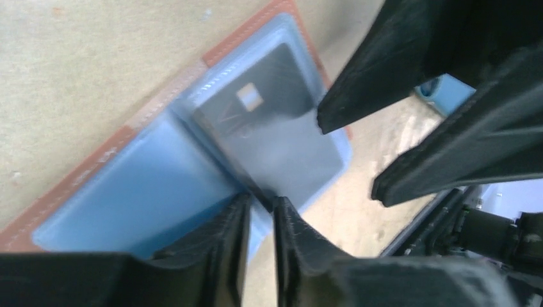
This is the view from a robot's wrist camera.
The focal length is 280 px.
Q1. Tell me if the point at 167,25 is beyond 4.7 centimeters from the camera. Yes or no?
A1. yes

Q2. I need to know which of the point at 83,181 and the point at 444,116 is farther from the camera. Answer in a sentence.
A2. The point at 444,116 is more distant.

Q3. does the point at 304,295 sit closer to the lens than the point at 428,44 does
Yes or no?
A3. yes

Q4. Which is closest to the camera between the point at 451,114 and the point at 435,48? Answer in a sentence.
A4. The closer one is the point at 451,114.

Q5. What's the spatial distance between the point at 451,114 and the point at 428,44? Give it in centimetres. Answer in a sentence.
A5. I get 5.6 centimeters.

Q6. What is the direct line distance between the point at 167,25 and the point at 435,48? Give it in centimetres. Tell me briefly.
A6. roughly 12.0 centimeters

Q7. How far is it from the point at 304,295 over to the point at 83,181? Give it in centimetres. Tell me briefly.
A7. Looks like 9.8 centimeters.

